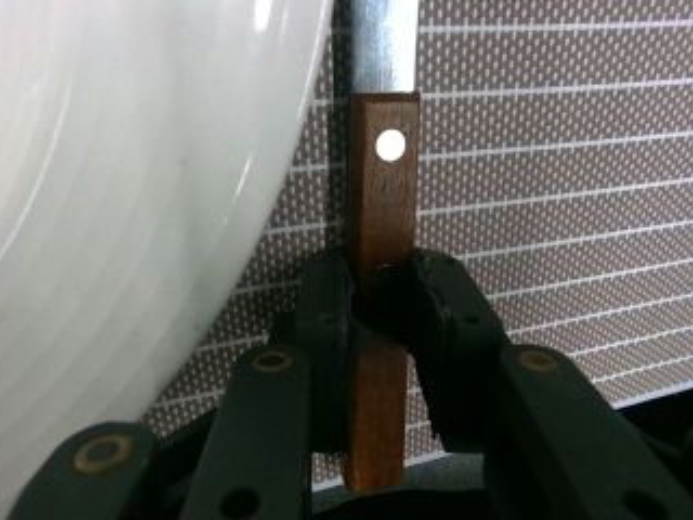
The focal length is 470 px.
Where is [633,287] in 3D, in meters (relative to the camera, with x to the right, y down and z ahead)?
(0.083, 0.008, 0.137)

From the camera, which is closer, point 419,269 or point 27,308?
point 27,308

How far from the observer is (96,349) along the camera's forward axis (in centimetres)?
6.3

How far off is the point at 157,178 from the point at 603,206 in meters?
0.110

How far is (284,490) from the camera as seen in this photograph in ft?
0.155

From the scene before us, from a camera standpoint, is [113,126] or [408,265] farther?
[408,265]

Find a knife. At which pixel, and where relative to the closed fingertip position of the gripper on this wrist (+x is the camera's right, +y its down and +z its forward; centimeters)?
[386,183], offset (0.0, -2.0, -3.2)

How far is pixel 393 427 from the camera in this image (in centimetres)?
9.5

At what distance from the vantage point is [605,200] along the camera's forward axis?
12.1cm

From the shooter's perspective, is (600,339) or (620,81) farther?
(600,339)

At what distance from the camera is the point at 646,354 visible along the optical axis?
15.2 cm

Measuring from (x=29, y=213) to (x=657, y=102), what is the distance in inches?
5.20

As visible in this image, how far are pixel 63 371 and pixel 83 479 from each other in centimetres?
1.9

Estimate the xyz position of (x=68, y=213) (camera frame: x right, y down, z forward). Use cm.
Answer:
(-3.5, -0.6, 5.9)

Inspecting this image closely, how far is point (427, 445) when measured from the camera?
0.130m

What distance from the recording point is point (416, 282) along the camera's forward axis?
0.274 ft

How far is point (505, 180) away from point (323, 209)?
45 mm

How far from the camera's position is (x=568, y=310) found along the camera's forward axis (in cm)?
13.3
